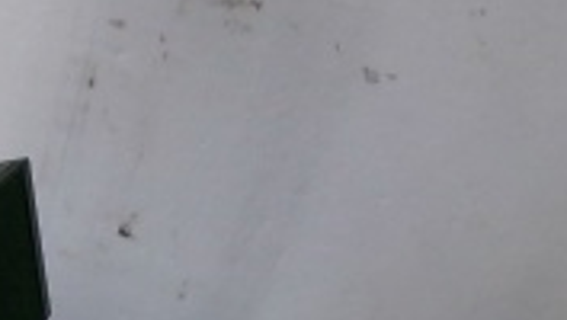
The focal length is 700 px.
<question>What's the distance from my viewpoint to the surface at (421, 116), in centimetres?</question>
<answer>33 cm</answer>
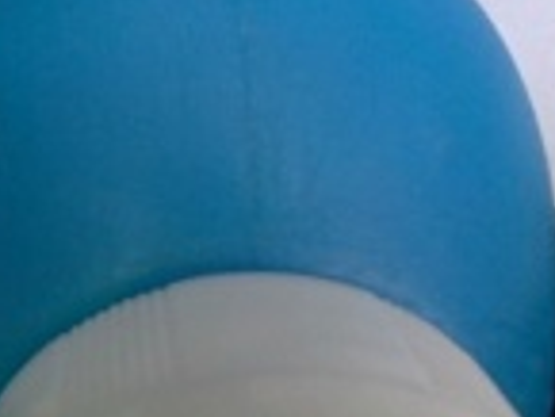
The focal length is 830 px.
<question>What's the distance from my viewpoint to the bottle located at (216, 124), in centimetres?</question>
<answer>7 cm</answer>
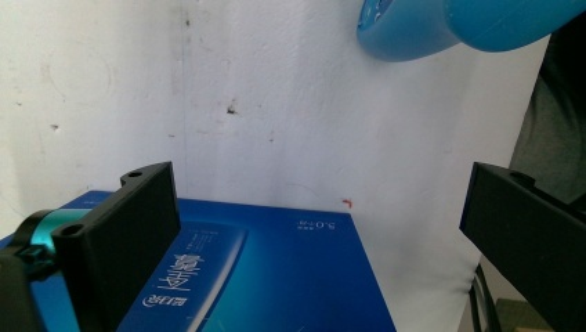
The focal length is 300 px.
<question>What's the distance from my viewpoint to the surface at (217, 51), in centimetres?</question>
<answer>24 cm</answer>
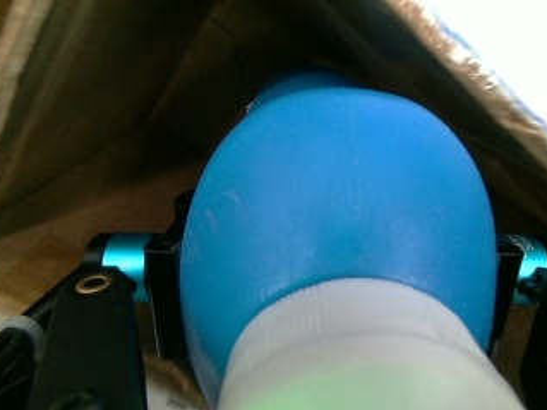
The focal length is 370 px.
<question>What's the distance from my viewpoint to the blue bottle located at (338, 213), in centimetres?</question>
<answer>7 cm</answer>
